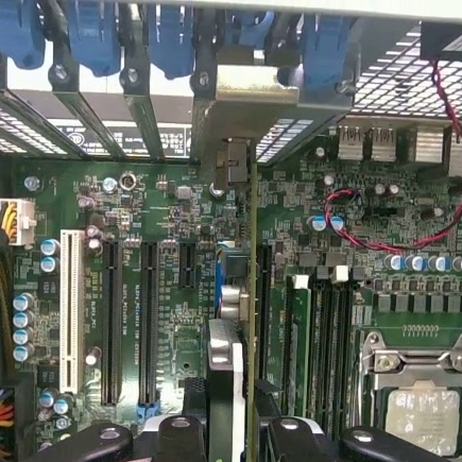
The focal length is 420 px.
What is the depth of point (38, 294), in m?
0.225
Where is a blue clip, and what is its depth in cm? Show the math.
Pixel: (98, 32)
Edge pixels: (70, 40), (117, 34)
Apparent size = √((117 - 70)² + (40 - 34)²) = 47 px
Physical size ≈ 1.2 cm
Distance from the camera = focal length · physical size / apparent size = 420 · 1.2 / 47 = 10.7 cm
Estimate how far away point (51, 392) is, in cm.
22.5
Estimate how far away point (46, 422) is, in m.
0.230
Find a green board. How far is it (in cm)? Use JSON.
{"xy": [147, 212], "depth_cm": 23.0}
